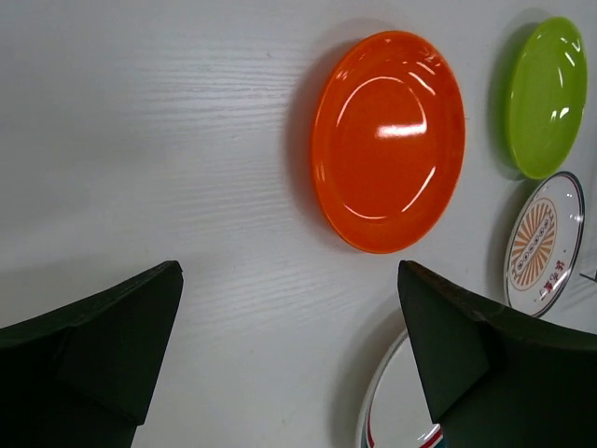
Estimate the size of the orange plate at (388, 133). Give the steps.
True span: about 15.5 cm
Edges: (388, 32), (388, 252)
Span in pixels = 252 - 32 = 220 px
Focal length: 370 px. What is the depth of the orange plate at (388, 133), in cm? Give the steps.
Distance = focal length * true span / span in pixels = 370 * 15.5 / 220 = 26.1 cm
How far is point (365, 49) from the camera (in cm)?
23.3
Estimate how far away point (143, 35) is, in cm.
17.4
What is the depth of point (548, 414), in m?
0.062
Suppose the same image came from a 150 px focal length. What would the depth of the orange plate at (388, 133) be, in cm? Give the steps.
Distance = focal length * true span / span in pixels = 150 * 15.5 / 220 = 10.6 cm
